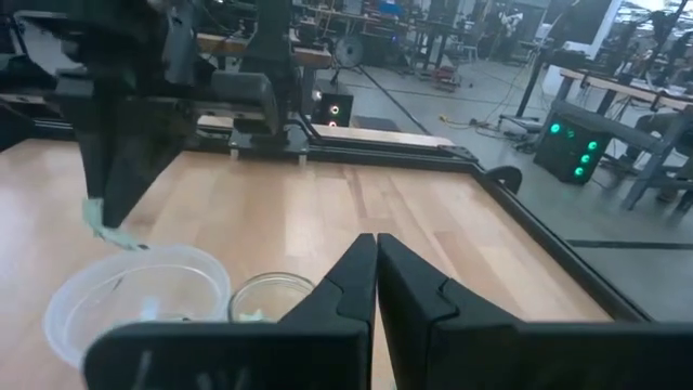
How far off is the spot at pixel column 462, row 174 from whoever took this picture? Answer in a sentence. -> From the look of it, the spot at pixel column 462, row 174 is 63.9 cm from the camera.
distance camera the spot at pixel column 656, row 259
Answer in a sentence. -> The range from the camera to the spot at pixel column 656, row 259 is 214.8 cm.
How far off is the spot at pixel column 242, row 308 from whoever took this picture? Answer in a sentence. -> The spot at pixel column 242, row 308 has a depth from the camera of 24.1 cm.
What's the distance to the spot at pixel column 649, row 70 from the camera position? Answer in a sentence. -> The estimated depth of the spot at pixel column 649, row 70 from the camera is 298.4 cm.
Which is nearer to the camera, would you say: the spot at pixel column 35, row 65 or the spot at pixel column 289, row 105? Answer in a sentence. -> Between the spot at pixel column 35, row 65 and the spot at pixel column 289, row 105, the lens is nearest to the spot at pixel column 35, row 65.
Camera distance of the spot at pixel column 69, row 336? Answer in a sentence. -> The z-distance from the camera to the spot at pixel column 69, row 336 is 20.2 cm.
